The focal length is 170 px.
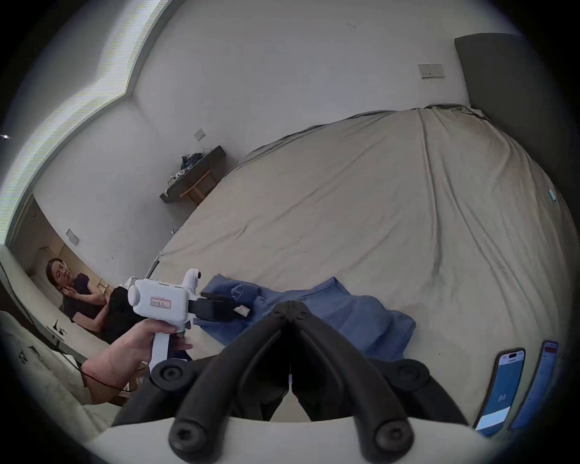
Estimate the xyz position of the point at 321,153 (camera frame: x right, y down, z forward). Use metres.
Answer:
(0.149, -0.377, 0.754)

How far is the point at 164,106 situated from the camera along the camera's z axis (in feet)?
4.278

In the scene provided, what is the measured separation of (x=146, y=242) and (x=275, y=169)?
6.603 feet

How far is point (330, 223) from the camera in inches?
16.64

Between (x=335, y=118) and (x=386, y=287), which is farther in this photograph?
(x=335, y=118)

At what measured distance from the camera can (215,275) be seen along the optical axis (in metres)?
0.499

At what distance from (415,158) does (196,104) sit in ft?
6.213

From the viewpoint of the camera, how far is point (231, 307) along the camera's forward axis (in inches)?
11.86

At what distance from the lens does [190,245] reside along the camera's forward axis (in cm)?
75.8

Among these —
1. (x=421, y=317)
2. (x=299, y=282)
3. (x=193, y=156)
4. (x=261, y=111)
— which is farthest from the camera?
(x=193, y=156)

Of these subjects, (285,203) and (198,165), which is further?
(198,165)

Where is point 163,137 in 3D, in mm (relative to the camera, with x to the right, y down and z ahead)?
(-1758, -1325, 1730)

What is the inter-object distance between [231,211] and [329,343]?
769mm

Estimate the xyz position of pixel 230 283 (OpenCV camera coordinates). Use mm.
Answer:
(-141, 122, 385)

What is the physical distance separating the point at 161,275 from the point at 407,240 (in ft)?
3.317

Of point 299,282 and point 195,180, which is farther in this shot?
point 195,180

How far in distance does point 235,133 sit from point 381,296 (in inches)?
68.54

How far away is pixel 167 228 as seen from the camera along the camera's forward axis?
194.8 centimetres

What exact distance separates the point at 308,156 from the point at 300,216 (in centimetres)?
45.1

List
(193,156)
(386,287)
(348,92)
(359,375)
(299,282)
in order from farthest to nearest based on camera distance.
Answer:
(193,156) > (348,92) > (299,282) > (386,287) > (359,375)

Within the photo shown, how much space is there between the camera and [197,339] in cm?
35.0

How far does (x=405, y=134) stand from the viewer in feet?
1.808

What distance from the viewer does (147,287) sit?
0.214 meters
